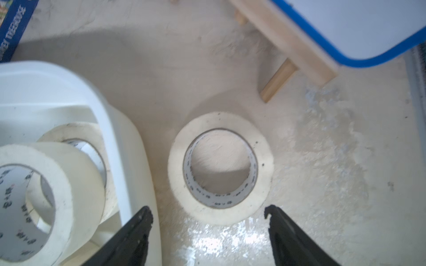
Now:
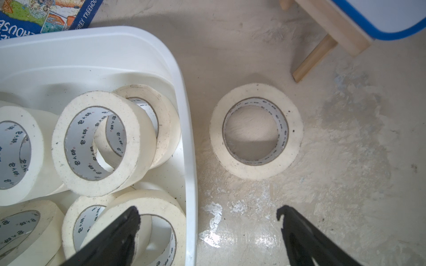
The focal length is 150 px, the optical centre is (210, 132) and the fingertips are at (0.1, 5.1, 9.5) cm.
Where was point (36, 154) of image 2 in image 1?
out of view
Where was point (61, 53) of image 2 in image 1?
out of view
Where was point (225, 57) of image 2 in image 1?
[184, 77]
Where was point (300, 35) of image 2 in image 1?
[266, 47]
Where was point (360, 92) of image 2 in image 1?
[332, 109]
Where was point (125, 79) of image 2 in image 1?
[64, 113]
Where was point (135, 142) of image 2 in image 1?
[66, 208]
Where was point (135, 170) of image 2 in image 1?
[69, 243]
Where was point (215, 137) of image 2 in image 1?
[175, 180]
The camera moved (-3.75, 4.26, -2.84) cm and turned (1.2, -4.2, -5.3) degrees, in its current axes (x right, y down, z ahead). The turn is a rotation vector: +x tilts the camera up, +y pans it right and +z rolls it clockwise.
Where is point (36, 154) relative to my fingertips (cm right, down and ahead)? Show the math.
Match in image 1: out of view, so can't triangulate
Depth by eye ≈ 18.2 cm
Right of the camera ≈ -21.3 cm
Down from the camera ≈ 2.5 cm
Offset = (right, down, depth) - fingertips = (-21.3, 2.5, 18.2) - (0.1, 5.1, 9.5) = (-21.4, -2.6, 8.7) cm
Between the fingers? no
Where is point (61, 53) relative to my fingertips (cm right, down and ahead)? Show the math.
Match in image 1: out of view, so can't triangulate
Depth by eye ≈ 19.2 cm
Right of the camera ≈ -19.3 cm
Down from the camera ≈ -9.4 cm
Offset = (right, down, depth) - fingertips = (-19.3, -9.4, 19.2) - (0.1, 5.1, 9.5) = (-19.4, -14.5, 9.7) cm
Between the fingers? no
